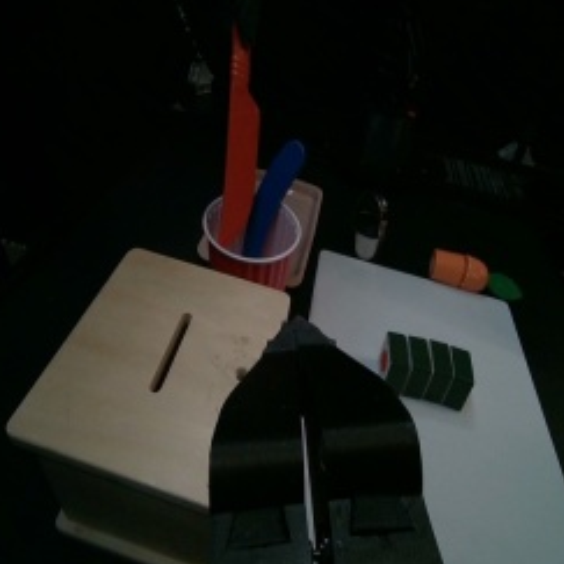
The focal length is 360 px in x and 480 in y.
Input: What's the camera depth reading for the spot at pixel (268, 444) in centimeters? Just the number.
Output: 7.7
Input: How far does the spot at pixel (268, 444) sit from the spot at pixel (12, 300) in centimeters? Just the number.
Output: 49.8
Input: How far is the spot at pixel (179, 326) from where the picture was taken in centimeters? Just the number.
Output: 29.1
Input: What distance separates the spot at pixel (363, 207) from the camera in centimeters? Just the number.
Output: 59.2
